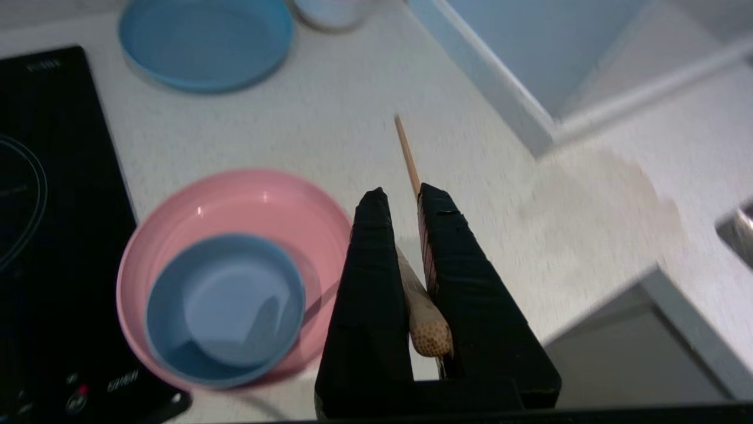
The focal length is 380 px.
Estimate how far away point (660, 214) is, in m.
0.45
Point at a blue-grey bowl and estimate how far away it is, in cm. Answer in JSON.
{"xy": [226, 301], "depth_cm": 32.4}
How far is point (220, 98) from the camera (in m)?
0.47
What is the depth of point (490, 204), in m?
0.43
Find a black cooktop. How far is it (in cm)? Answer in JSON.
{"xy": [53, 235], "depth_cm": 35.3}
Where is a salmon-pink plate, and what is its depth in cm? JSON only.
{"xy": [235, 195], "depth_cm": 38.7}
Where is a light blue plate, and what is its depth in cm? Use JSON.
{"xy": [206, 40], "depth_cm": 50.8}
